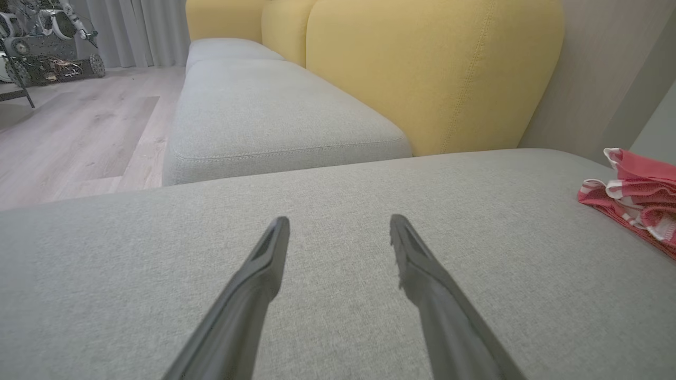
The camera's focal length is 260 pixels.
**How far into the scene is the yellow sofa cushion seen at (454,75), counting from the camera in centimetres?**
55.8 centimetres.

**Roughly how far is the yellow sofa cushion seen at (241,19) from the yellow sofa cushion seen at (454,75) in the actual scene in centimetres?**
239.7 centimetres.

